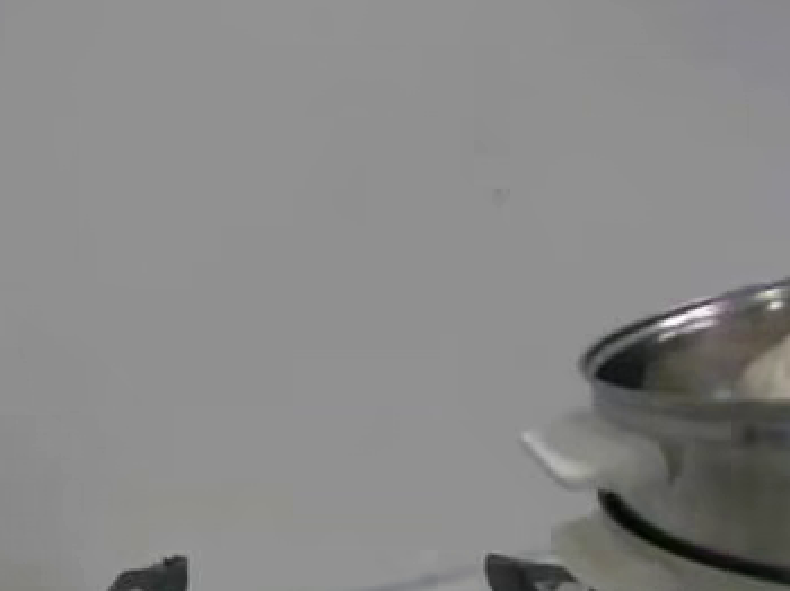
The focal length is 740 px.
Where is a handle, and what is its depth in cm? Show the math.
Pixel: (592, 456)
Endpoints: (531, 451), (662, 451)
Size in the image = 662 − 531 = 131 px
Physical size ≈ 5.9 cm
Depth = focal length × physical size / size in the image = 740 × 5.9 / 131 = 33.3 cm
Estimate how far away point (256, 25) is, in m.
0.583
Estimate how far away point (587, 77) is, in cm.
58.8
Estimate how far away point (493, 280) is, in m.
0.617
